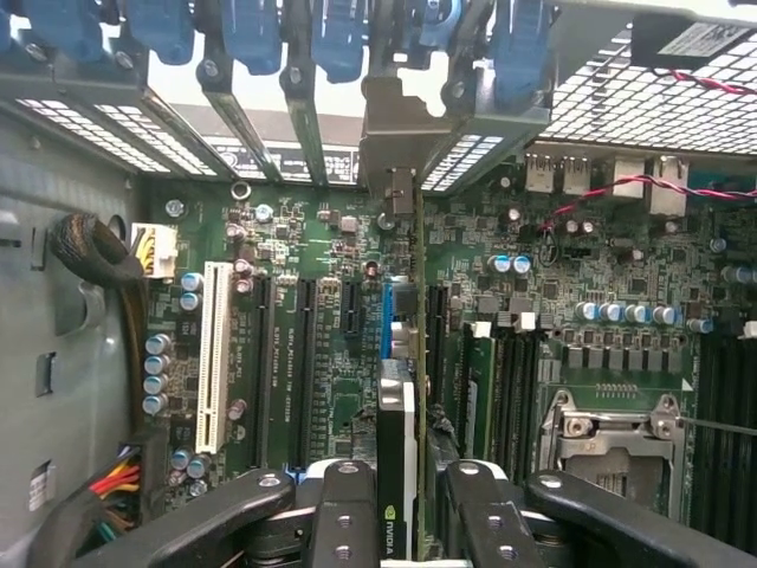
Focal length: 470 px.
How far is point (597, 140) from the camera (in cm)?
19.2
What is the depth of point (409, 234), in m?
0.226
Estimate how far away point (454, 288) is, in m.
0.228
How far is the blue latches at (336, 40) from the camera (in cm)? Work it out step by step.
Actual size ≈ 1.2 cm
Opposite edges: (313, 40), (363, 42)
Size in the image = √((363 - 313)² + (42 - 40)²) = 50 px
Distance = focal length × actual size / size in the image = 470 × 1.2 / 50 = 11.3 cm
